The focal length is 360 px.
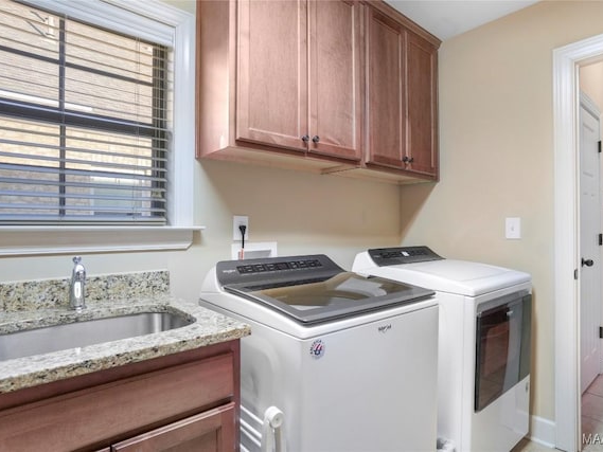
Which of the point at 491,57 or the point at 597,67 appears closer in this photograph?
the point at 491,57

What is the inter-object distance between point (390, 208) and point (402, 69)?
36.3 inches

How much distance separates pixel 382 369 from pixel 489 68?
196 centimetres

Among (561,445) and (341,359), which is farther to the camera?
(561,445)

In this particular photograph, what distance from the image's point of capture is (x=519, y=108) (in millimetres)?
2055

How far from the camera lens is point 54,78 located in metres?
1.37

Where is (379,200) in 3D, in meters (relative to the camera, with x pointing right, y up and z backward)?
(0.55, 0.18, -2.50)

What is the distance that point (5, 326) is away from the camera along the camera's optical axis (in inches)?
42.2

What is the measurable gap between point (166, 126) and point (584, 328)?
9.82ft

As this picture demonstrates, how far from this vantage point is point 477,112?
2.23m

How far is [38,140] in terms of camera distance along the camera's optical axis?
4.40 ft

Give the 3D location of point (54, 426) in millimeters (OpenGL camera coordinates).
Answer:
(-522, -424, -783)

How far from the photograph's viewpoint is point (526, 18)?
2.03 meters

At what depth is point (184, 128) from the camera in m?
1.60

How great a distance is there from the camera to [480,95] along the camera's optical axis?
2217mm

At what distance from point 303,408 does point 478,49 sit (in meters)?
2.29

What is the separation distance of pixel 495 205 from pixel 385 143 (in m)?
0.81

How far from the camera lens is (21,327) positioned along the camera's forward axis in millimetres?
1102

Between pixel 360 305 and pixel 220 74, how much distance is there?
105cm

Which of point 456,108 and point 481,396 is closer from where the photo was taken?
point 481,396

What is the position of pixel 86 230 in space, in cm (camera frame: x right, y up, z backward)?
(-78, -2, -134)

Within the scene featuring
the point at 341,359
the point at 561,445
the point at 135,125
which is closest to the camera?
the point at 341,359

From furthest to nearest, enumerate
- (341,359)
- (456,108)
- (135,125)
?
1. (456,108)
2. (135,125)
3. (341,359)
